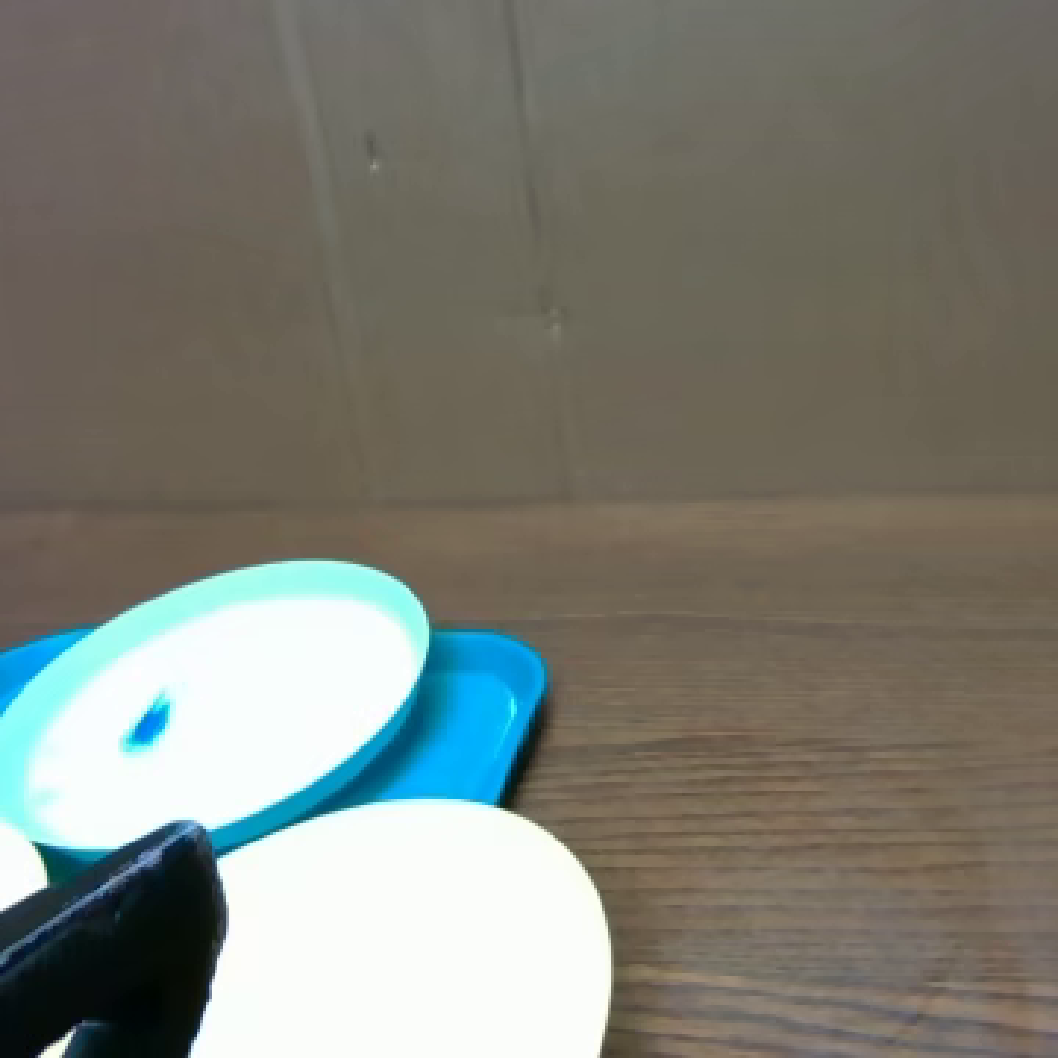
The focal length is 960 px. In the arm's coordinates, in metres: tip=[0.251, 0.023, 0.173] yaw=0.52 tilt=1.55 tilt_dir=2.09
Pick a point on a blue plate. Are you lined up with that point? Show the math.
Blue plate: pixel (198, 706)
Where the gripper would land if lowered vertically: below the picture
Offset right in the picture ≈ -0.238 m
Offset up in the picture ≈ 0.292 m
Picture right, in the arm's axes = (cos(yaw), sin(yaw)) = (cos(0.52), sin(0.52)) = (0.868, 0.497)
Picture up, in the arm's axes = (-sin(yaw), cos(yaw)) = (-0.497, 0.868)
Move = offset right × picture right + offset up × picture up = -0.238 × (0.868, 0.497) + 0.292 × (-0.497, 0.868) = (-0.352, 0.135) m
Goal = tip + move = (0.251, 0.023) + (-0.352, 0.135) = (-0.101, 0.158) m
Length of the move = √((-0.352)² + 0.135²) = 0.377 m
Lined up (within 0.02 m)? 0.377 ≥ 0.02, so no
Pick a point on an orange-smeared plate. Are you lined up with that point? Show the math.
Orange-smeared plate: pixel (404, 927)
Where the gripper would land if lowered vertically: below the picture
Offset right in the picture ≈ -0.103 m
Offset up in the picture ≈ 0.154 m
Picture right, in the arm's axes = (cos(yaw), sin(yaw)) = (cos(0.52), sin(0.52)) = (0.868, 0.497)
Picture up, in the arm's axes = (-sin(yaw), cos(yaw)) = (-0.497, 0.868)
Move = offset right × picture right + offset up × picture up = -0.103 × (0.868, 0.497) + 0.154 × (-0.497, 0.868) = (-0.166, 0.082) m
Goal = tip + move = (0.251, 0.023) + (-0.166, 0.082) = (0.085, 0.105) m
Length of the move = √((-0.166)² + 0.082²) = 0.185 m
Lined up (within 0.02 m)? 0.185 ≥ 0.02, so no
